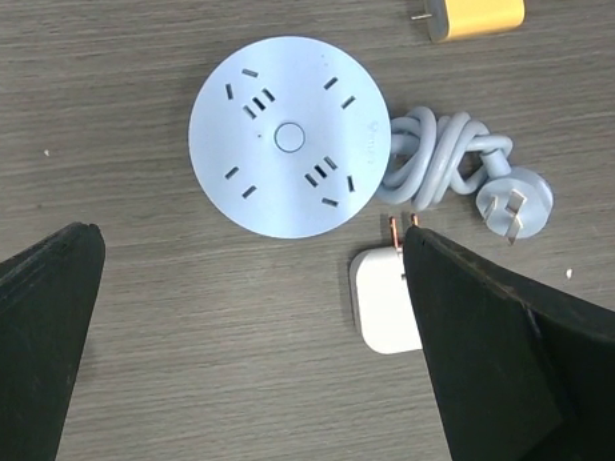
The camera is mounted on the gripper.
Q: If the arm swaps the places of the round blue socket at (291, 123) and the white charger, which way does the white charger travel in the image, right or left?
A: left
Q: If a scanner moves across this frame left to right, which of the white charger or the round blue socket gets scanned earlier?
A: the round blue socket
Q: If you spun the picture half a turn, which of the round blue socket or the white charger would sit higher in the frame?
A: the white charger
Q: With y measured upward from the image's bottom edge, is the y of the white charger less than the y of the round blue socket?
A: yes
